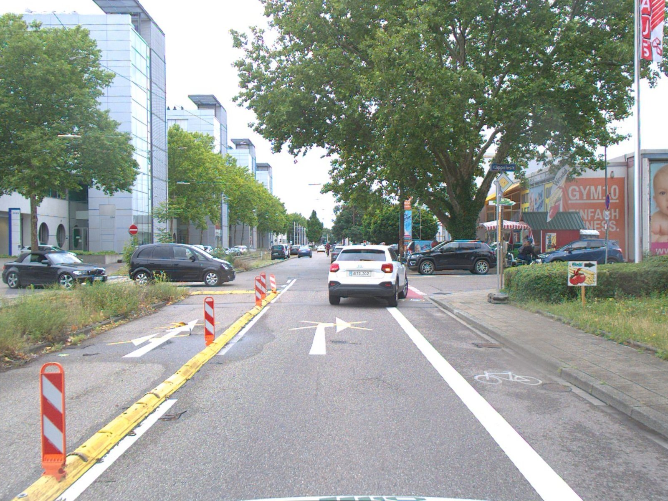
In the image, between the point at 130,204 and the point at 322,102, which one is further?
the point at 130,204

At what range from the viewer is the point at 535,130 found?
37197 millimetres

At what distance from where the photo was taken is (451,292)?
2293 cm

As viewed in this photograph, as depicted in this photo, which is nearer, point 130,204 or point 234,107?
point 234,107

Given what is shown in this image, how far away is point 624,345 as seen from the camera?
9701 mm

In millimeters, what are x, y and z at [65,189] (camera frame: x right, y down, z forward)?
(-19233, -4190, 48414)

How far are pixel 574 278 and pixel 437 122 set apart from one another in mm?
18658

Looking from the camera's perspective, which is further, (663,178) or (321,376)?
(663,178)

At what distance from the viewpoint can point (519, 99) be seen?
1331 inches

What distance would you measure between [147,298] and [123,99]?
59.7m

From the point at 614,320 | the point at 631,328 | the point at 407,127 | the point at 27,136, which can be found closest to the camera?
the point at 631,328

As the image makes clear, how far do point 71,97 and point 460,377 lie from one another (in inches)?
1857

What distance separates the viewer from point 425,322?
1421cm

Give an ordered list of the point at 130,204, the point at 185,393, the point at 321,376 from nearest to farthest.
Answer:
1. the point at 185,393
2. the point at 321,376
3. the point at 130,204

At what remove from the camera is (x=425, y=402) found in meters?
6.97

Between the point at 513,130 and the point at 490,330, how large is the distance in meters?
27.4

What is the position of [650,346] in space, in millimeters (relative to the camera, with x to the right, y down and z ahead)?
(4288, 1242, 9133)

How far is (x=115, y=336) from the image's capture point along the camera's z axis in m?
12.5

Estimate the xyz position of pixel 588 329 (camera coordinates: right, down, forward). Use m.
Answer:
(4.29, 1.28, 11.37)

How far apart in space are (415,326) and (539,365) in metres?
4.31

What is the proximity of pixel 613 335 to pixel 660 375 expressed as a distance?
9.31 feet

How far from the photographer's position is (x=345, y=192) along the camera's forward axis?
42457mm

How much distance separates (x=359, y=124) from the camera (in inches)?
1531
